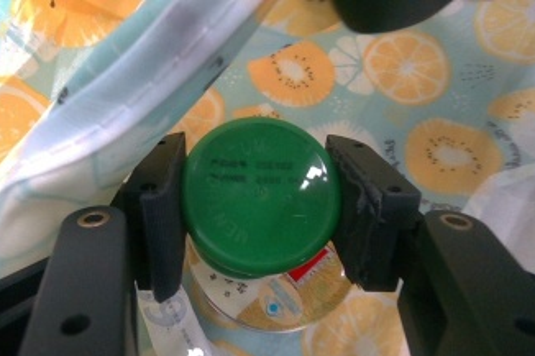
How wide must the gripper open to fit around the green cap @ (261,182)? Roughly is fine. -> 4 centimeters
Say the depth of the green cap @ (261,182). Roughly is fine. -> 8 centimeters
